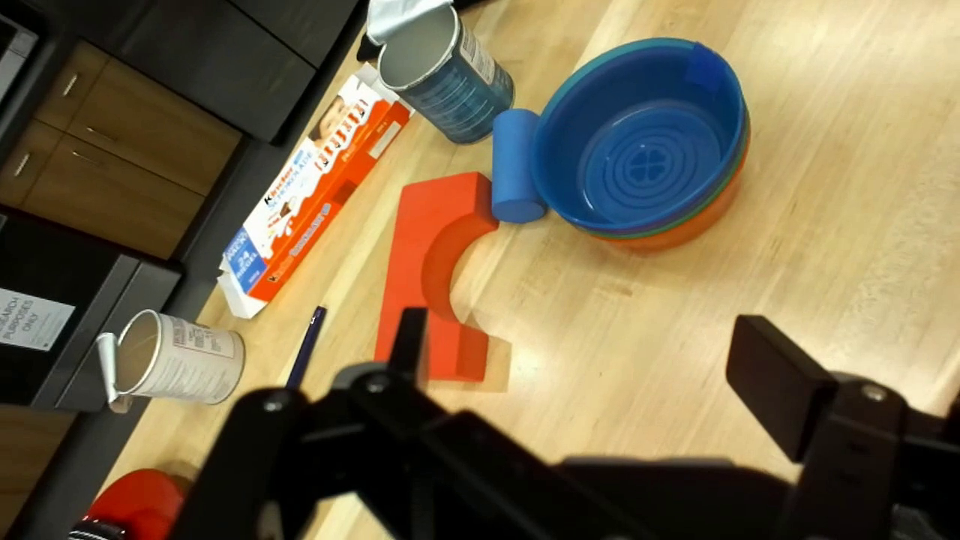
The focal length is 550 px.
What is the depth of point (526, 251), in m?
0.42
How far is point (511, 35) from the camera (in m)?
0.50
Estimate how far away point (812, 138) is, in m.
0.32
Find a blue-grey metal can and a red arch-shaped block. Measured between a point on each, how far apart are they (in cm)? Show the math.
Blue-grey metal can: at (466, 93), depth ≈ 41.8 cm
Red arch-shaped block: at (412, 247), depth ≈ 43.7 cm
Difference in the image plane ≈ 12.4 cm
Depth difference = 43.7 - 41.8 = 1.9 cm
Straight-line distance = √(difference in the image plane² + depth difference²) = √(12.4² + 1.9²) = 12.5 cm
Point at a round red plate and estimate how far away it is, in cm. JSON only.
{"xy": [135, 499], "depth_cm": 57.3}
